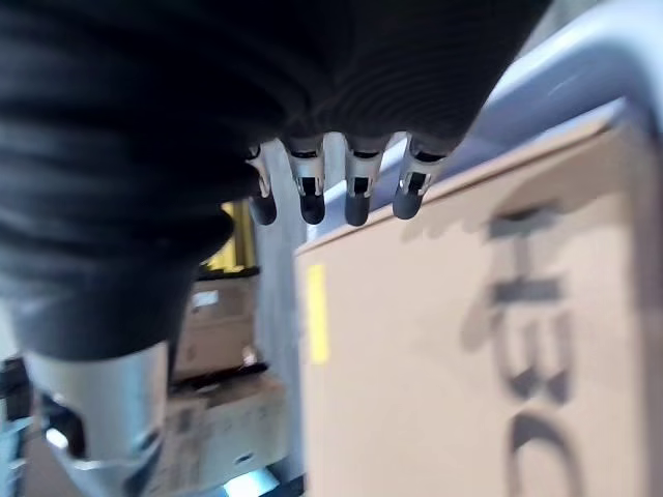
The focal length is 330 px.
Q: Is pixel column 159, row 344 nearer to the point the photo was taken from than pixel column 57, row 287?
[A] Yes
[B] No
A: [B]
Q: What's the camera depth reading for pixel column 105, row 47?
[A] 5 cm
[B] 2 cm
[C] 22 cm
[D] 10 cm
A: [A]
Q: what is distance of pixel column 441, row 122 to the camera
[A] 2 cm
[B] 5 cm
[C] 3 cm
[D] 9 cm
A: [D]
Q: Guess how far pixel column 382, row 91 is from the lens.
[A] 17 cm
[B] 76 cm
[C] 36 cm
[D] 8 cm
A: [D]
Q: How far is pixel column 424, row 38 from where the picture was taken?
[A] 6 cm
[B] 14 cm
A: [A]
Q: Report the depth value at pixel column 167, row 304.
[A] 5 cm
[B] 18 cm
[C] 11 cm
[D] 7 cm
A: [D]
